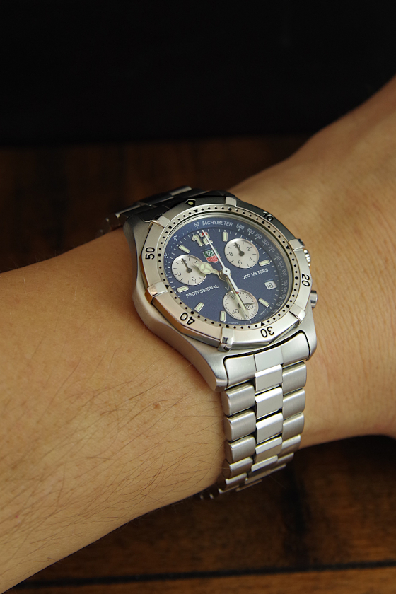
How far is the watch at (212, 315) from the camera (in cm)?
30.7
